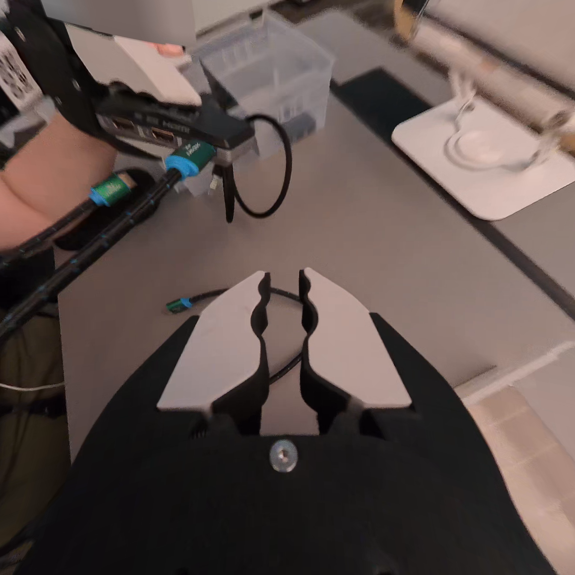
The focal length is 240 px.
What is the distance between the camera and pixel (522, 353)? Tell me briefly. Close to 26.1 cm.
Give the depth of the blue collar @ (181, 166) relative to the camera. Tell me briefly. About 13.0 cm from the camera.
Pixel (18, 260) is further than the short black lead @ (289, 162) by how much? Tell me briefly. Something like 20.8 cm.
Pixel (558, 195) — depth? Answer in a sentence. It's about 32.7 cm away.
